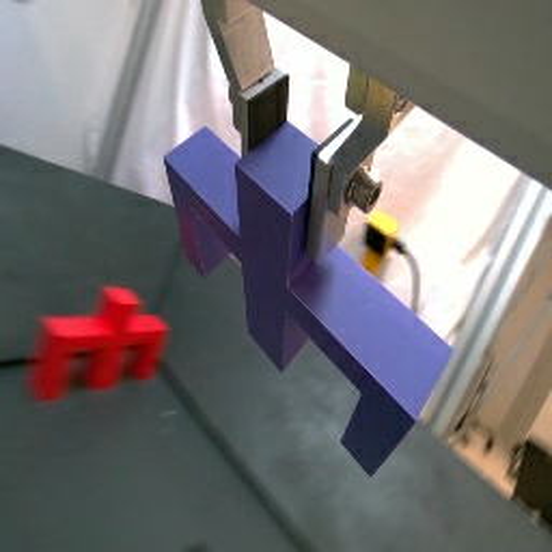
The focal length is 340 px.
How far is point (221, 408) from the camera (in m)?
0.504
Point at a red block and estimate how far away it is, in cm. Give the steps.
Pixel: (117, 330)
Edges: (37, 352), (165, 325)
Size in pixels = √((165 - 37)² + (352 - 325)²) = 131 px
True size ≈ 16.2 cm
Depth = focal length × true size / size in pixels = 340 × 16.2 / 131 = 42.0 cm
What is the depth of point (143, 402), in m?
0.469
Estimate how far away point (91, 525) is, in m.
0.309
